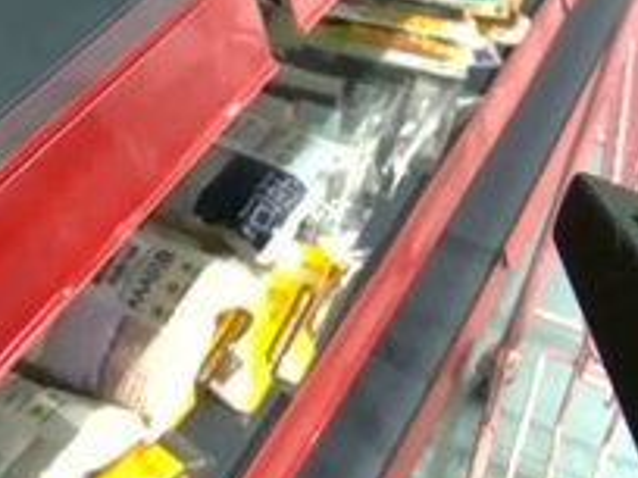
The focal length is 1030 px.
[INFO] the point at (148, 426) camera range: 0.663 meters
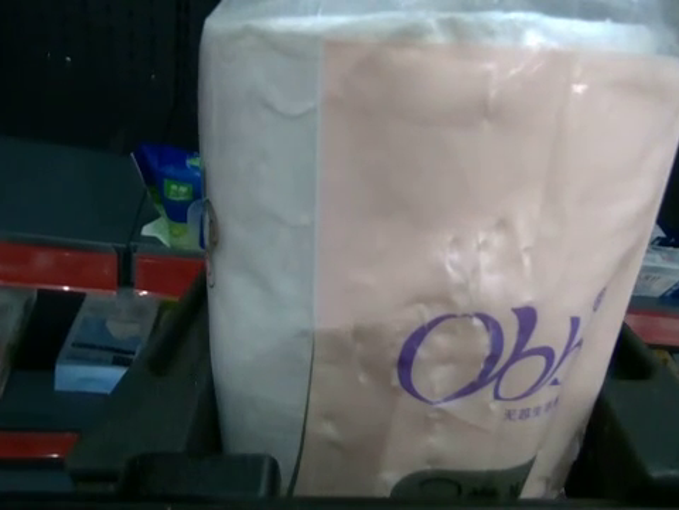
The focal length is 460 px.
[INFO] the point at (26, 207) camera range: 0.417 meters
